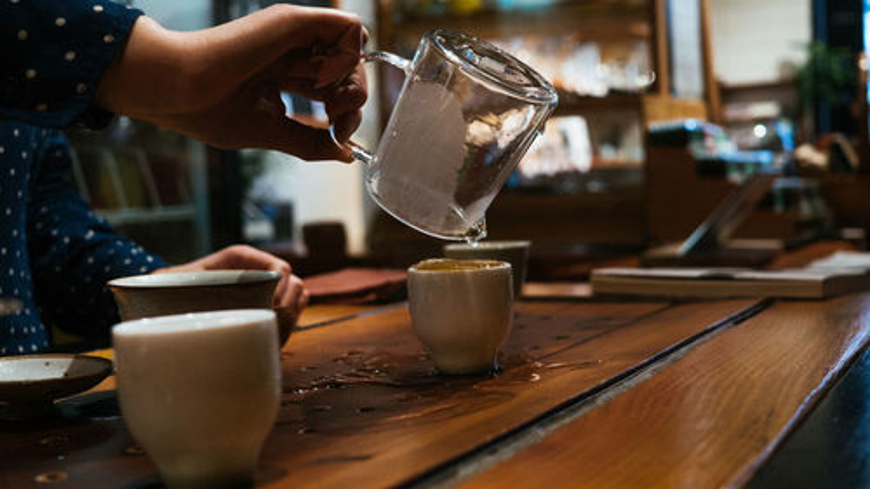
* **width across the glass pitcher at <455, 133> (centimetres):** 9
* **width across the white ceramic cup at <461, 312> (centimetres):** 5
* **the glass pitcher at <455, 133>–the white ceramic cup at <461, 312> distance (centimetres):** 9
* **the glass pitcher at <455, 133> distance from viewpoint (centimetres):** 69
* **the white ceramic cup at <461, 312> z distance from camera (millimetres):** 729
